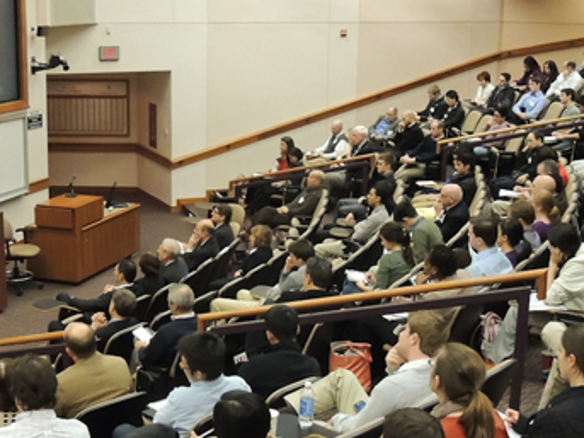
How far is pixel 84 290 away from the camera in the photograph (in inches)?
402

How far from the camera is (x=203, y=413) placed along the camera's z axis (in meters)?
4.32

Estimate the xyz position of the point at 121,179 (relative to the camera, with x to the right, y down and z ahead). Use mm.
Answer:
(-2581, -593, 15181)

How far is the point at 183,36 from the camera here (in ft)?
45.3

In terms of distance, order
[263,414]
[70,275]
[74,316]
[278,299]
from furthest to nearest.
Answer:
1. [70,275]
2. [74,316]
3. [278,299]
4. [263,414]

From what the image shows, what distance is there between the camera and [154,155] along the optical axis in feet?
47.8

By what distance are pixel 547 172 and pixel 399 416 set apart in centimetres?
575

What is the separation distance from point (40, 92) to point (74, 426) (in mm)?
8555

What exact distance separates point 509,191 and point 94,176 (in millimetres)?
7593

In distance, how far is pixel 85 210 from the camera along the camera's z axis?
1038cm

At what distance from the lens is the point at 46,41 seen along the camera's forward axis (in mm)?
12390

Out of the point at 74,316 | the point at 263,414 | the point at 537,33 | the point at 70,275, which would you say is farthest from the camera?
the point at 537,33

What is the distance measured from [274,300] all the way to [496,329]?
1377 mm

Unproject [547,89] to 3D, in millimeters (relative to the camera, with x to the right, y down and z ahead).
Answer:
(3603, -1829, 14436)

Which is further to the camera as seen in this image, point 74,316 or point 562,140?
point 562,140

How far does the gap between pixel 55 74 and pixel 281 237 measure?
5.43 m

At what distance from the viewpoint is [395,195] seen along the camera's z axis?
10106 millimetres

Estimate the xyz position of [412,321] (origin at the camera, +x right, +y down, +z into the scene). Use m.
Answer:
(0.51, 0.43, 4.30)

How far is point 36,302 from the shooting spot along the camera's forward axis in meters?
9.00

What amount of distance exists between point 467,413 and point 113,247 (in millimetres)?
8015

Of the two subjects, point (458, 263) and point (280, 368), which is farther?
point (458, 263)

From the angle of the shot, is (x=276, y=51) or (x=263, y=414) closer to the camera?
(x=263, y=414)

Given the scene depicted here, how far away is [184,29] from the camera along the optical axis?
1380 centimetres
